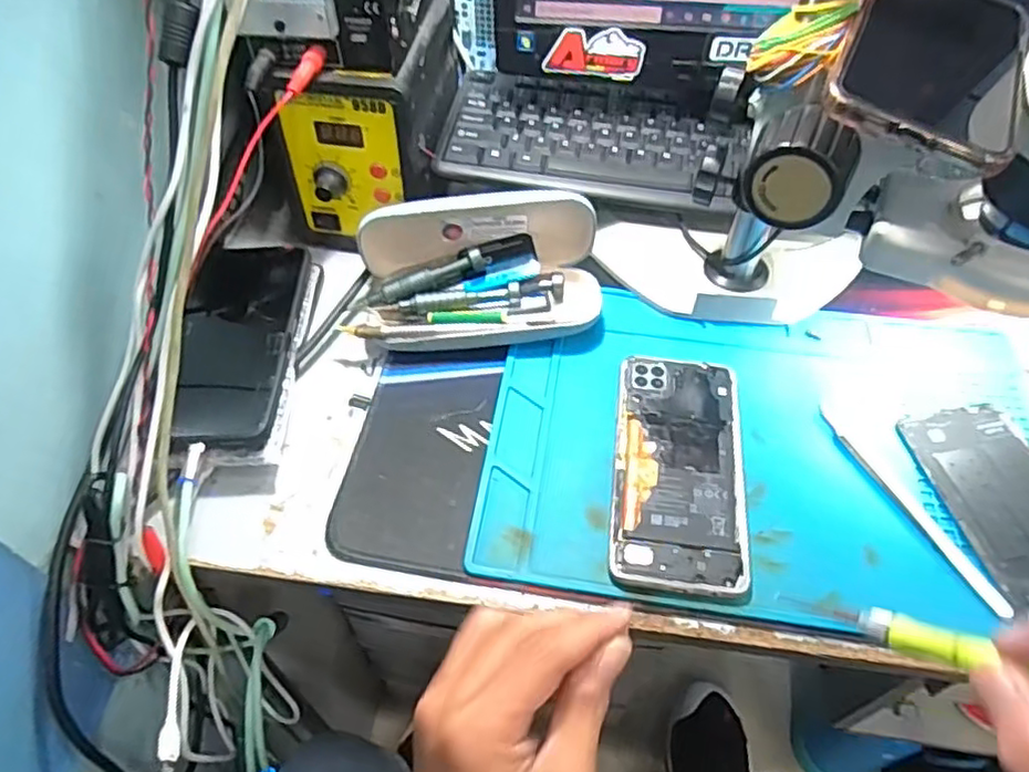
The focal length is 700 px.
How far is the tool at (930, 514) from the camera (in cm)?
40.7
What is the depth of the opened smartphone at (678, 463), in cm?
41.8
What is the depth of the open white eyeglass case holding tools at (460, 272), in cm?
47.4
